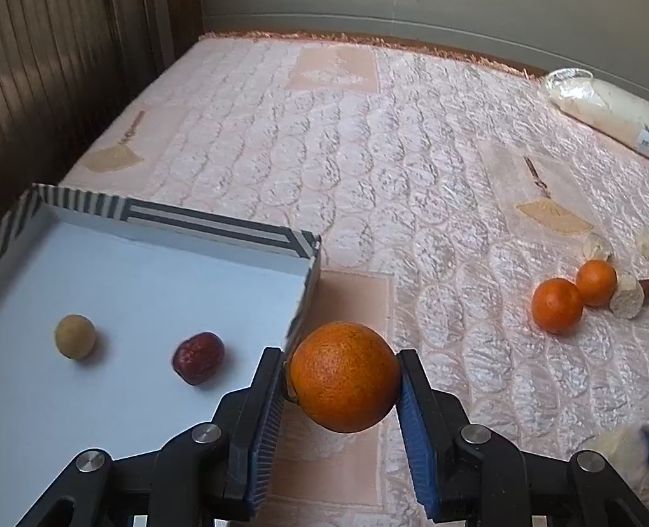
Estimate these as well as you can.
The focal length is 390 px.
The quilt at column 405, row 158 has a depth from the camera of 319 mm.
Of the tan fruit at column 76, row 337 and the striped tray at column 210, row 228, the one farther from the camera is the striped tray.
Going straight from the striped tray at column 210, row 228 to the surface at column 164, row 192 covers 88 mm.
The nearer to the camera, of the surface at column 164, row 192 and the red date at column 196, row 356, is the red date at column 196, row 356.
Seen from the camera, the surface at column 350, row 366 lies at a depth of 99 mm.
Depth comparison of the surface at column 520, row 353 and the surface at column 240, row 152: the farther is the surface at column 240, row 152.
